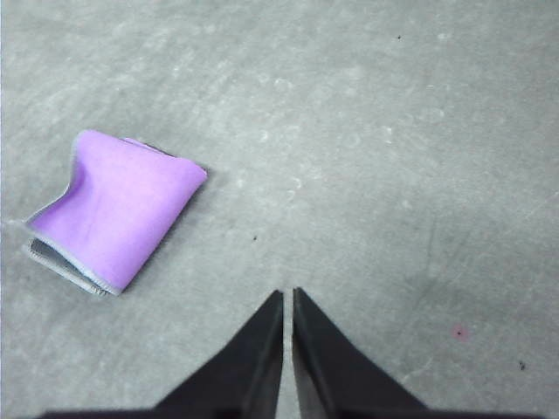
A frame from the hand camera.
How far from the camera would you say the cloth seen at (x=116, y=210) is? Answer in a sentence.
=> The photo places the cloth seen at (x=116, y=210) at a depth of 34.8 cm.
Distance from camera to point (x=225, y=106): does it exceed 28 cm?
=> Yes.
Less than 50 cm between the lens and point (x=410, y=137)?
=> Yes.
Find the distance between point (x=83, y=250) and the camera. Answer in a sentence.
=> The camera depth at point (x=83, y=250) is 33.7 cm.
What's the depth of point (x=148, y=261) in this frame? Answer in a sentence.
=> The distance between the lens and point (x=148, y=261) is 32.7 cm.
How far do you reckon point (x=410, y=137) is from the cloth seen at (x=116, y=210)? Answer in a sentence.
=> Taking depth into account, point (x=410, y=137) and the cloth seen at (x=116, y=210) are 25.9 cm apart.
